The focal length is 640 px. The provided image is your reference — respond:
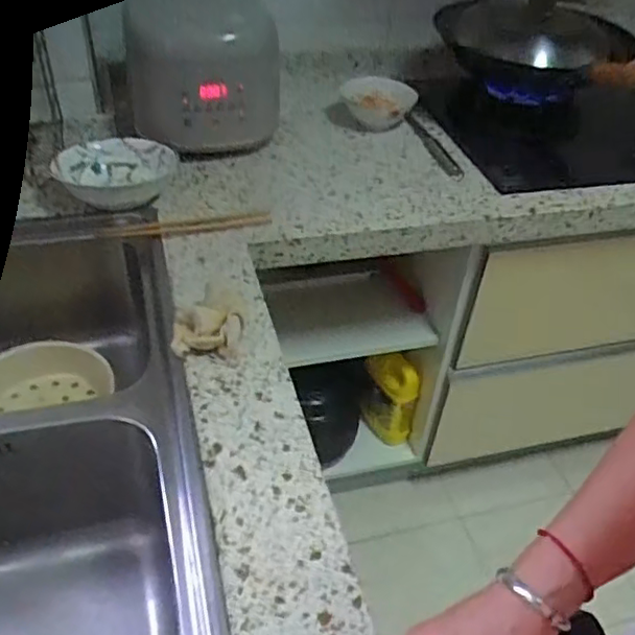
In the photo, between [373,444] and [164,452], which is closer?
[164,452]

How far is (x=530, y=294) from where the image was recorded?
115.9cm

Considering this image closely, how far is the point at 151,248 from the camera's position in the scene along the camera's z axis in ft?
2.836

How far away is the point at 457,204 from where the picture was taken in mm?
951

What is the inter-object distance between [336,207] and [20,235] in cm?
43.7

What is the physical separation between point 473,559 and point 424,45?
1100 mm

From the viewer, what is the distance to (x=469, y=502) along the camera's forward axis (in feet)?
5.017

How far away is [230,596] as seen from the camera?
508mm

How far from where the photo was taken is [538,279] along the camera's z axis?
1131 mm

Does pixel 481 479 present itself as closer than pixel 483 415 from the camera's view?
No

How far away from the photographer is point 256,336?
732 millimetres

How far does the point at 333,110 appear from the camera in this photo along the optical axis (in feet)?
3.710

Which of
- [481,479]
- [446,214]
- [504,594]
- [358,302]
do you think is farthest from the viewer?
[481,479]

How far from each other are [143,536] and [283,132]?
2.335 feet

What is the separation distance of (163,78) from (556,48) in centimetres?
58.0

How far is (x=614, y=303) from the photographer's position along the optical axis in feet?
3.988

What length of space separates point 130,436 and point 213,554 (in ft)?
0.581

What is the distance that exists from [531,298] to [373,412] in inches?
16.13

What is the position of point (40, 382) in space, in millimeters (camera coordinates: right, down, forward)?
(-397, 94, 920)

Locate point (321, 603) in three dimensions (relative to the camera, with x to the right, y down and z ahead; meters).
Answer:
(0.003, 0.226, 0.507)

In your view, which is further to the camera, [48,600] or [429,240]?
[429,240]

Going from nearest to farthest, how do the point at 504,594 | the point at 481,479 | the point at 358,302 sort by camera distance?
1. the point at 504,594
2. the point at 358,302
3. the point at 481,479

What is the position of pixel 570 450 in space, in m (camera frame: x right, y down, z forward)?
(0.600, 0.315, 1.522)
